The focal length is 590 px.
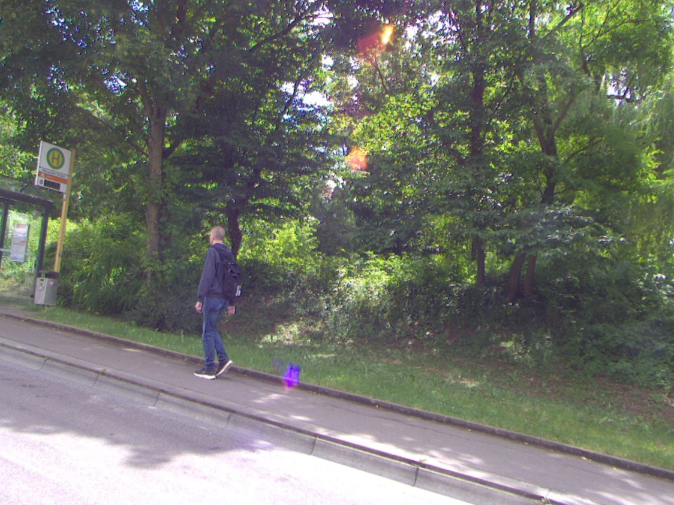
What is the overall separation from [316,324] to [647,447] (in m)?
8.11

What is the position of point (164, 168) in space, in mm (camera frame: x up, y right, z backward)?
(1728, -3727, -12611)

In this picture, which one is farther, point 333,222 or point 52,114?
point 333,222

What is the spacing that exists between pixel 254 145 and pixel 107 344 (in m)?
6.18

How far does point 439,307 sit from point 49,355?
879 cm

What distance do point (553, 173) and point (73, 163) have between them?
407 inches

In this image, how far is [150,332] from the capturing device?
11076mm

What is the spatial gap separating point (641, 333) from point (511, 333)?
2453mm

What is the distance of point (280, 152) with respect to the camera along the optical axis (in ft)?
49.0

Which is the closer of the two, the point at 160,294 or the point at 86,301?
the point at 160,294

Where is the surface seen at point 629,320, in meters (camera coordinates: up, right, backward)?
(-1.29, 5.62, -11.74)

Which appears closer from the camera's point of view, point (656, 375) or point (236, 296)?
point (236, 296)

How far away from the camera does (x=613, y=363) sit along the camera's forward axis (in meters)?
11.1

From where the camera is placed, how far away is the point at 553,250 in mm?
10128

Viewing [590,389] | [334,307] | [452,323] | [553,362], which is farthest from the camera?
[334,307]

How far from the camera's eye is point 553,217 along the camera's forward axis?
34.9 feet

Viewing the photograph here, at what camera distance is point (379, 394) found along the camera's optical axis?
25.1ft

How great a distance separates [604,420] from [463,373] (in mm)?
3086

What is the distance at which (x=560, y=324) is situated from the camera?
42.4 ft

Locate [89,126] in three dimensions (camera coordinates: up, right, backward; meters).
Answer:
(3.39, -6.93, -16.29)

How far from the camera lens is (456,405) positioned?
308 inches

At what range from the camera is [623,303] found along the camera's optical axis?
490 inches

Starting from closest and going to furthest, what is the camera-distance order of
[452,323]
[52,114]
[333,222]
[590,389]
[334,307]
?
[590,389] → [452,323] → [334,307] → [52,114] → [333,222]
